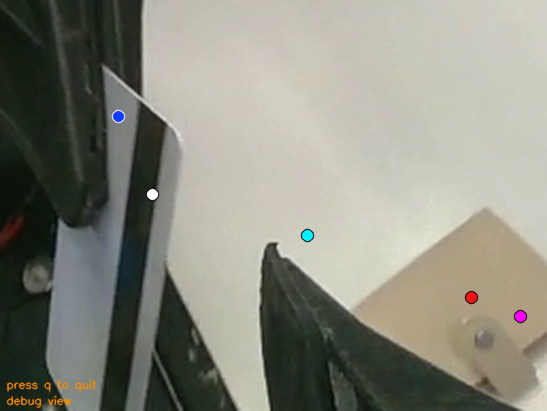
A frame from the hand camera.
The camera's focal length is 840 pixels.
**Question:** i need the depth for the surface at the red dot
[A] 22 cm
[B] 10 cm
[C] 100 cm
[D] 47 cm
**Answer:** [D] 47 cm

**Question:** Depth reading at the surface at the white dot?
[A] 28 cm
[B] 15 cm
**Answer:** [B] 15 cm

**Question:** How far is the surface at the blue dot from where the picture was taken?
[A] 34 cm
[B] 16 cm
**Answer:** [B] 16 cm

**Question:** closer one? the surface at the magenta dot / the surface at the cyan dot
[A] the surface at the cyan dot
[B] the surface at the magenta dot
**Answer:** [B] the surface at the magenta dot

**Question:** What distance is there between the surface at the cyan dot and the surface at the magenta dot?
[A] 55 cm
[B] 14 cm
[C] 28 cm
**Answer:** [B] 14 cm

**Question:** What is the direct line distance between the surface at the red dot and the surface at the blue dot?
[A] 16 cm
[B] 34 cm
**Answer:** [B] 34 cm

